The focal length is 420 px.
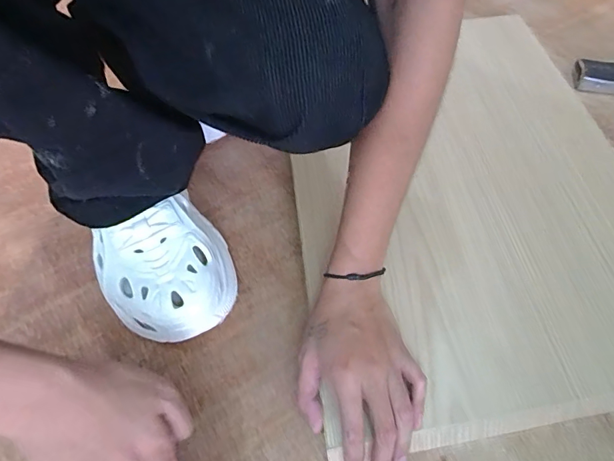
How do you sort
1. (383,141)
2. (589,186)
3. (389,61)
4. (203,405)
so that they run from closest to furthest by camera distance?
(389,61) < (383,141) < (203,405) < (589,186)

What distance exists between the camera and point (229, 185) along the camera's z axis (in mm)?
508

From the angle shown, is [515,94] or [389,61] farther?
[515,94]

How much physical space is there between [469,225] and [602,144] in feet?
0.724

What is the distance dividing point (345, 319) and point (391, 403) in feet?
0.238

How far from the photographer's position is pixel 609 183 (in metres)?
0.434

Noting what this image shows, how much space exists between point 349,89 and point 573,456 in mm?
342

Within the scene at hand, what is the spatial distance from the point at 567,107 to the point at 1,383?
61.4cm

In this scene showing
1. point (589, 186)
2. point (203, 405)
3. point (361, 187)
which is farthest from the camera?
point (589, 186)

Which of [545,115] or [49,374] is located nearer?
[49,374]

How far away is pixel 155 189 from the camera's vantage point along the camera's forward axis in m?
0.352

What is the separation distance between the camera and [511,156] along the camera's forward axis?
464 millimetres

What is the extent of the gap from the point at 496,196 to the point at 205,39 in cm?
33.9

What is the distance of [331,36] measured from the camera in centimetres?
22.0

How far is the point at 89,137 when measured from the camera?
0.849 feet

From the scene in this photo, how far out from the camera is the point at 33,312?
1.464ft

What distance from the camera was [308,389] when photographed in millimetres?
345

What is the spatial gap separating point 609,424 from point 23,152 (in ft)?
2.173

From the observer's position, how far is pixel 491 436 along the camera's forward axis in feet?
1.083

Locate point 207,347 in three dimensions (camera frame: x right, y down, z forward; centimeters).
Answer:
(-9.0, 10.9, 40.6)

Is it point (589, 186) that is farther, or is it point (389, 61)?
point (589, 186)

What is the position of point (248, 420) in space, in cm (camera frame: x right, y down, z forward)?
(-4.8, 16.2, 36.9)

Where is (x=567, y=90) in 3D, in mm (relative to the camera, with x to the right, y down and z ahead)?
(347, -186, 518)
